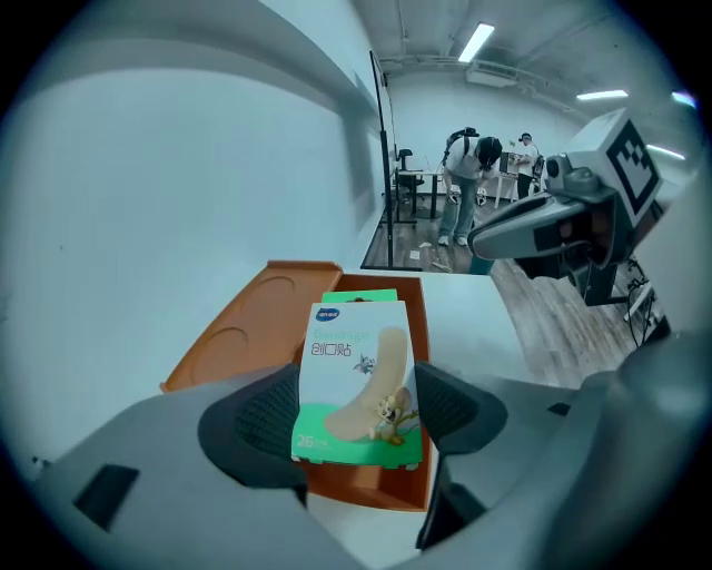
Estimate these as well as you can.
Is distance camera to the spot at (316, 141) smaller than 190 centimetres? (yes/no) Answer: yes
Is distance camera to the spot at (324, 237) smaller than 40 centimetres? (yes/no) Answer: no
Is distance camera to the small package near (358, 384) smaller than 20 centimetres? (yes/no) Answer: yes
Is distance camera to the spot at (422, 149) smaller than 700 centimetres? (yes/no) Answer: yes
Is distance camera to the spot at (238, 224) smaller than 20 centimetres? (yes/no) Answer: no
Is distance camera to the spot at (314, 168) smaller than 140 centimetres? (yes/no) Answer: yes
